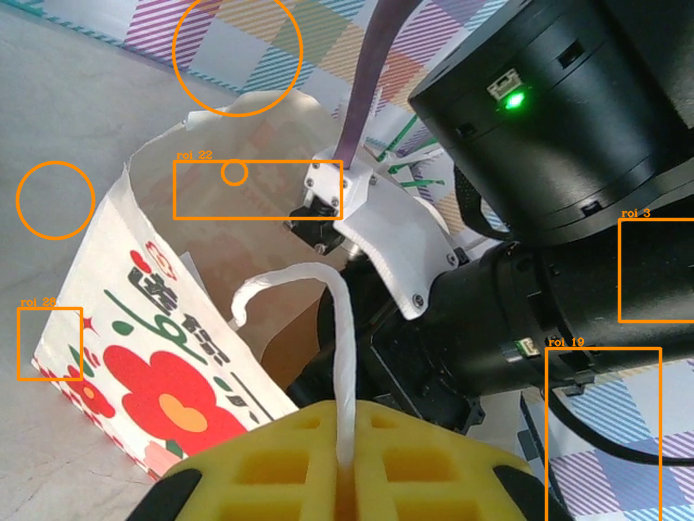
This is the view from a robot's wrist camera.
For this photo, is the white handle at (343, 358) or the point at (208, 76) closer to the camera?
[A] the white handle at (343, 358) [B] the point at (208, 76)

A

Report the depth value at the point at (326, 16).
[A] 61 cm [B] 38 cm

A

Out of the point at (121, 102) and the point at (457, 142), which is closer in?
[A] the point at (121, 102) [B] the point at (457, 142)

B

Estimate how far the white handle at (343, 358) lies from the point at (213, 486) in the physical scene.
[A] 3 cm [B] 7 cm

A

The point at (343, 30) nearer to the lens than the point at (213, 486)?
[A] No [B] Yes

A

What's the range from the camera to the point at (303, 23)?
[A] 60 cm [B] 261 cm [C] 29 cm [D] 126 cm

A

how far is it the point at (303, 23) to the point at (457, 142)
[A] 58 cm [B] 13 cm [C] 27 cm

A

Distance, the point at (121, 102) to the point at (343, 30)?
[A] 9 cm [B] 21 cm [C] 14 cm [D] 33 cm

D

